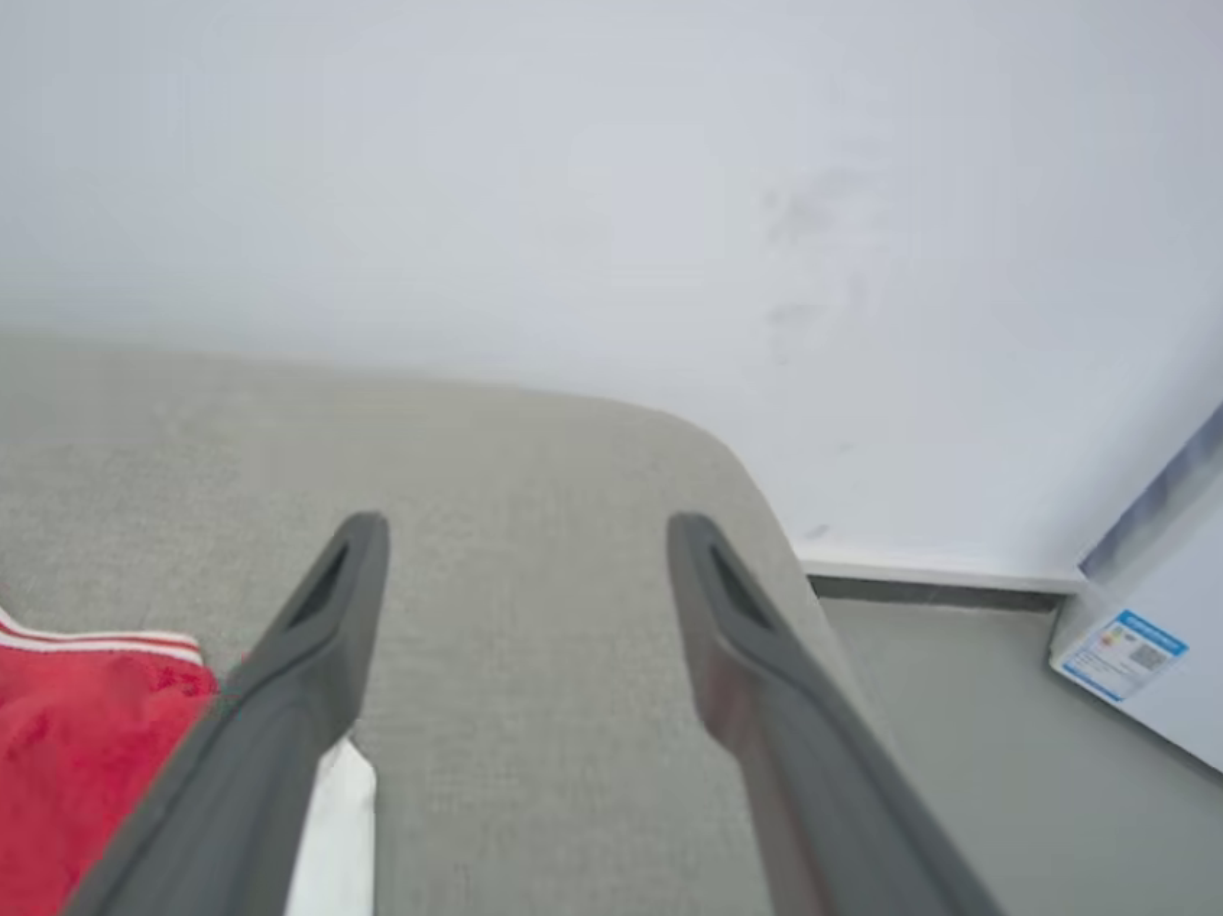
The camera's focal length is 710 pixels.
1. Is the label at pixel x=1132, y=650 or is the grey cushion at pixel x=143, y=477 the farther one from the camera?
The label is further away.
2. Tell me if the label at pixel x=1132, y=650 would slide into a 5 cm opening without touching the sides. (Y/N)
N
